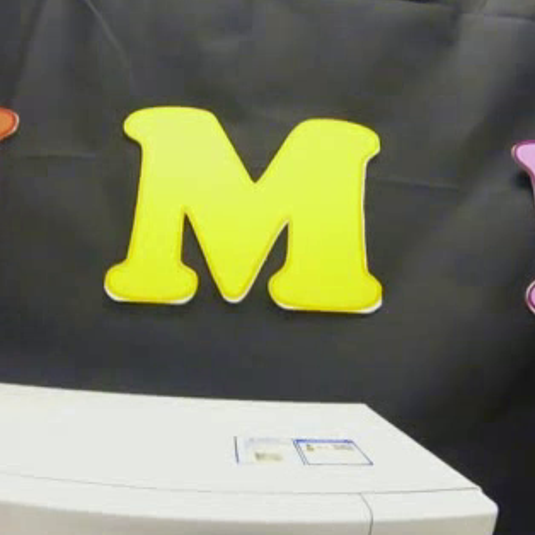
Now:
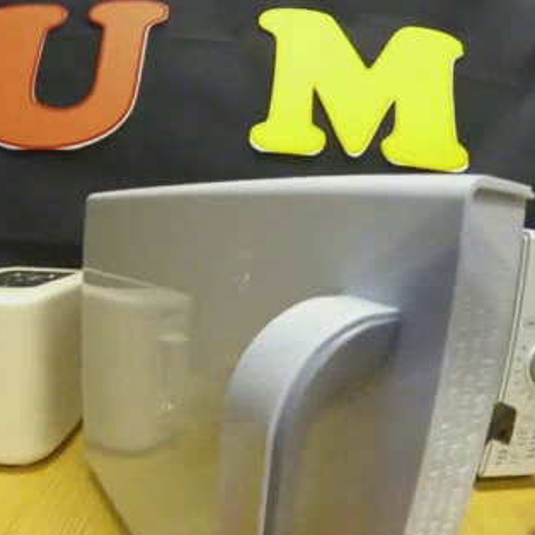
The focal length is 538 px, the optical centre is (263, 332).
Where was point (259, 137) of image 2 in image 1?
[117, 282]
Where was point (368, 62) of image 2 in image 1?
[256, 172]
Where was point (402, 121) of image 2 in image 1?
[297, 249]
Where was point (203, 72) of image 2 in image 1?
[58, 197]
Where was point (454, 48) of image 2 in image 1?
[367, 143]
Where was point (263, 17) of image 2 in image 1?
[129, 121]
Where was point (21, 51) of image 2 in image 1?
out of view
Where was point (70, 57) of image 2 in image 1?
out of view
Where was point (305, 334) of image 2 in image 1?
out of view
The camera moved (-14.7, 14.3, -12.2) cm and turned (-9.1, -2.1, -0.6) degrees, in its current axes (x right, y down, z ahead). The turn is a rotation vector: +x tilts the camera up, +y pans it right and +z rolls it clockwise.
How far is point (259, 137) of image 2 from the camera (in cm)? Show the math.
In image 1: (117, 282)
Lens distortion: too large to triangulate
Depth: about 73.0 cm
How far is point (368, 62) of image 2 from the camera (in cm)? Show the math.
In image 1: (256, 172)
Lens distortion: too large to triangulate
Depth: about 72.3 cm
